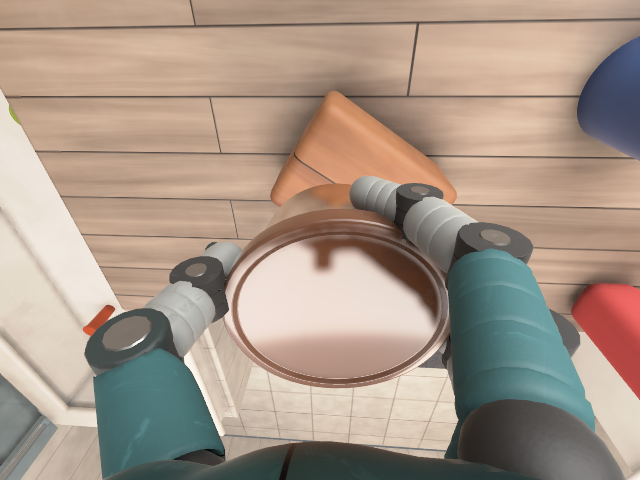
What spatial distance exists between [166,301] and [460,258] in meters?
0.10

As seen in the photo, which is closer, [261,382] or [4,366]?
[4,366]

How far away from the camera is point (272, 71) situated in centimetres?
29.6

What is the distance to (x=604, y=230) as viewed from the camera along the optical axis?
14.53 inches

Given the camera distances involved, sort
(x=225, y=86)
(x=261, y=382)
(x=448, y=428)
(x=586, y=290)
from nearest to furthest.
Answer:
(x=225, y=86), (x=586, y=290), (x=261, y=382), (x=448, y=428)

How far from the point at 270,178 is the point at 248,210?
0.06 metres

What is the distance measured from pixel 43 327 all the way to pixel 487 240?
2.35 metres

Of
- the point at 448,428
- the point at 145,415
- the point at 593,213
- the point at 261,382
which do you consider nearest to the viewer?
the point at 145,415

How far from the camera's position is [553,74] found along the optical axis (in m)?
0.28

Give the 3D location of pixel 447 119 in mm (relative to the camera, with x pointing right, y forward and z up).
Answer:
(132, 310, 125)

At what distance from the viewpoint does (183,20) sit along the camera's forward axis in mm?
277

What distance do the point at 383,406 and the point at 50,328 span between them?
2.47 m

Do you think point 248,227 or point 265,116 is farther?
point 248,227

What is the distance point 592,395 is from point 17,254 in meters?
2.92

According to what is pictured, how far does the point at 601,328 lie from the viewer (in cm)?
37.8

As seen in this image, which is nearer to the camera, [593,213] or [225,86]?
[225,86]

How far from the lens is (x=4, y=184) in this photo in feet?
4.58

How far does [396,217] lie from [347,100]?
0.22 meters

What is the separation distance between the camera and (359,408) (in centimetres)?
263.9

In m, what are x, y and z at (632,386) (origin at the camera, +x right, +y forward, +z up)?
(0.353, 0.338, -0.165)

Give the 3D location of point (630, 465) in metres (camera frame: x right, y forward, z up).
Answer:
(1.246, 1.201, -0.905)

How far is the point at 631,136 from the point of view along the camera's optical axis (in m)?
0.24

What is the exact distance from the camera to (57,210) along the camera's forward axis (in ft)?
4.79
